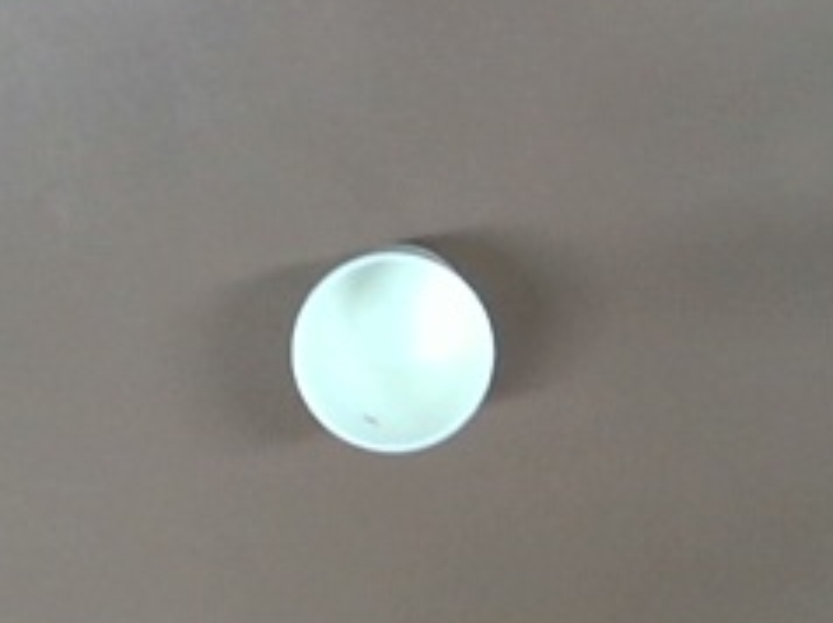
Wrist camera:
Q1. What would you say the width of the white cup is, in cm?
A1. 7.9

